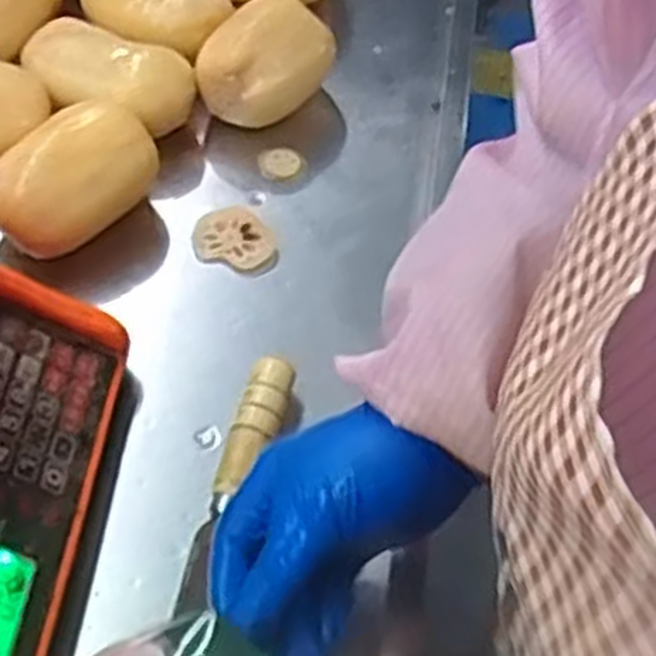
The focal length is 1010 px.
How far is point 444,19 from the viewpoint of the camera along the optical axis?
0.795 meters

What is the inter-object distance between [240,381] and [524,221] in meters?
0.240

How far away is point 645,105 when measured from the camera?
270 millimetres

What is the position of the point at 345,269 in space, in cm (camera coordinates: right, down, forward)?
(1.1, -3.9, 66.4)

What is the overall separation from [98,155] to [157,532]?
9.07 inches

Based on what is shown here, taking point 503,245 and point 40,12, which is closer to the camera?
point 503,245

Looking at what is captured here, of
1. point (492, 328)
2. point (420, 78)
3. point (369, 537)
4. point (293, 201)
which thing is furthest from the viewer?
point (420, 78)

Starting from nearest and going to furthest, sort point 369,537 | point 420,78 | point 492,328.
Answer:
point 492,328 < point 369,537 < point 420,78

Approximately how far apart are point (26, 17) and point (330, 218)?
26.4cm

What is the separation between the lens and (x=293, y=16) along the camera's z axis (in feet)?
2.271

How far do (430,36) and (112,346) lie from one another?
1.246ft

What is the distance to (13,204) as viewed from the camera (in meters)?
0.602

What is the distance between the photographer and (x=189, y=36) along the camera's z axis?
0.713 meters

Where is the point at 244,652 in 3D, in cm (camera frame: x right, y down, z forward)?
(-3.6, 13.8, 45.2)

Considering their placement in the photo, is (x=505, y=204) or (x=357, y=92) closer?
(x=505, y=204)

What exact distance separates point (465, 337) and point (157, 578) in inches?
9.42

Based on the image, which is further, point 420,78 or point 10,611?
point 420,78

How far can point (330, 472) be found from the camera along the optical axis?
45.3 cm

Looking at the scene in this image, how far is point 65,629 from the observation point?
19.93 inches

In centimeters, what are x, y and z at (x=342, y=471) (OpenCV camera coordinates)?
(0.6, 6.1, 44.8)

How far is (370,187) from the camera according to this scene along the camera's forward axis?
70.6 cm

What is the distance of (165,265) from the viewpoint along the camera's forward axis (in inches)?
25.90

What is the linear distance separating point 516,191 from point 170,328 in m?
0.257
